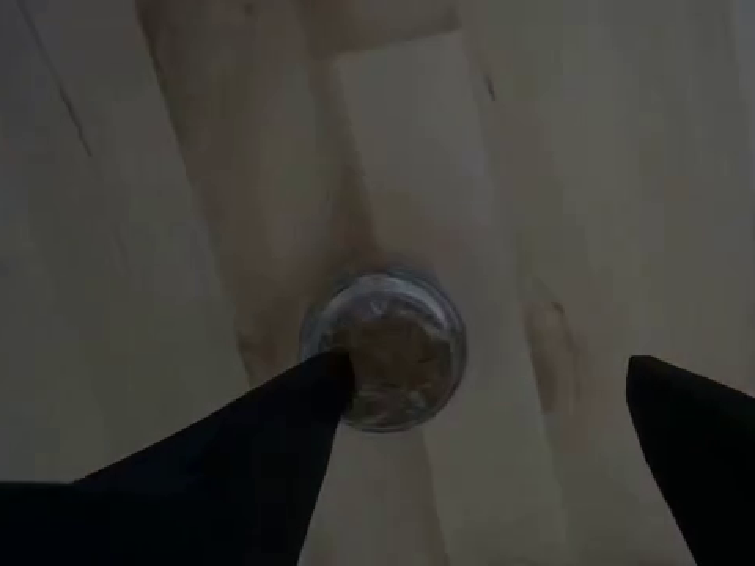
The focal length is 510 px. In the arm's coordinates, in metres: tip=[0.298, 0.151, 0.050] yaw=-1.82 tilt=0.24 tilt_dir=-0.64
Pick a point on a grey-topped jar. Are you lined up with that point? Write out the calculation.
Grey-topped jar: pixel (386, 349)
Spot straight below the gripper: (454, 316)
Offset right in the picture ≈ -0.022 m
Offset up in the picture ≈ 0.005 m (measured parallel to the ground, though from here the point appears below the landing spot)
Picture right, in the arm's axes = (cos(yaw), sin(yaw)) = (cos(-1.82), sin(-1.82)) = (-0.247, -0.969)
Picture up, in the arm's axes = (-sin(yaw), cos(yaw)) = (0.969, -0.247)
Move = offset right × picture right + offset up × picture up = -0.022 × (-0.247, -0.969) + 0.005 × (0.969, -0.247) = (0.010, 0.020) m
Target = tip + move = (0.298, 0.151) + (0.010, 0.020) = (0.308, 0.171) m
Distance to move = √(0.010² + 0.020²) = 0.022 m
Lined up (within 0.02 m)? 0.022 ≥ 0.02, so no
